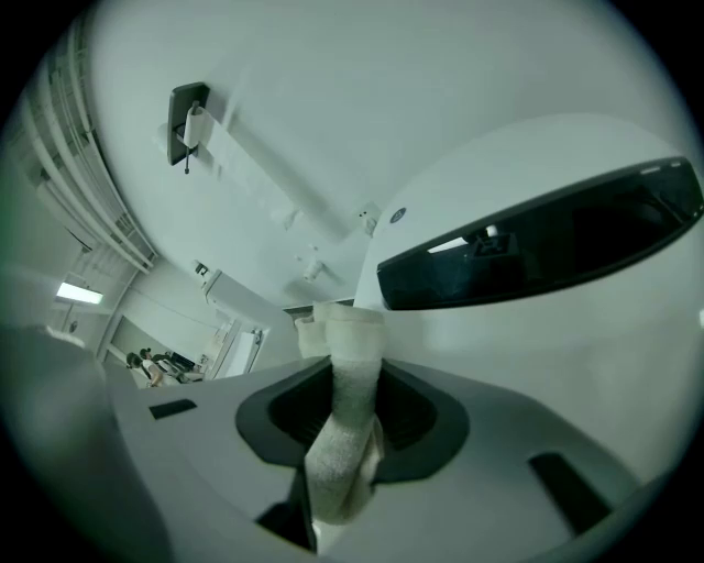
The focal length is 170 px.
**Question:** distance camera point (230,328)
**Answer:** In camera coordinates, point (230,328) has a depth of 101.0 cm.

**Question:** distance camera point (418,218)
**Answer:** In camera coordinates, point (418,218) has a depth of 13.7 cm.

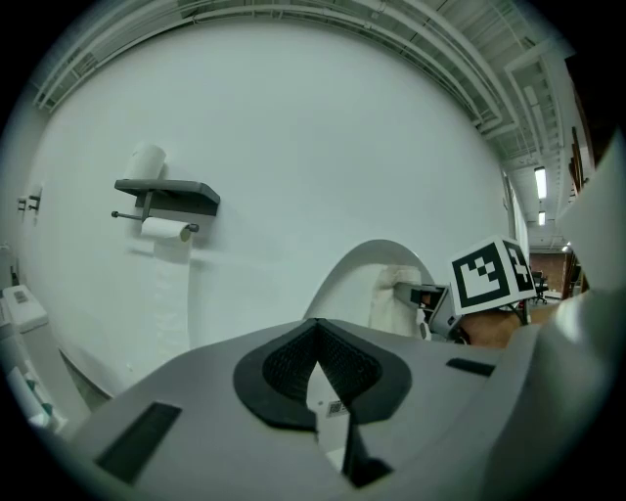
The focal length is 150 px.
**Question:** distance camera point (248,241)
**Answer:** In camera coordinates, point (248,241) has a depth of 33.0 cm.

**Question:** distance camera point (347,123)
**Answer:** In camera coordinates, point (347,123) has a depth of 39.2 cm.

